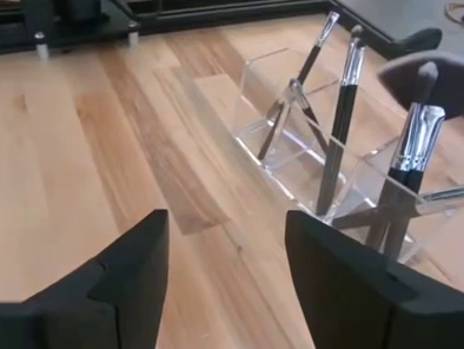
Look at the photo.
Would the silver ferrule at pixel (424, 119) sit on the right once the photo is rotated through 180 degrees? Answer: No.
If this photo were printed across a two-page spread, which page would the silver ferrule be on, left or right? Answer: Right.
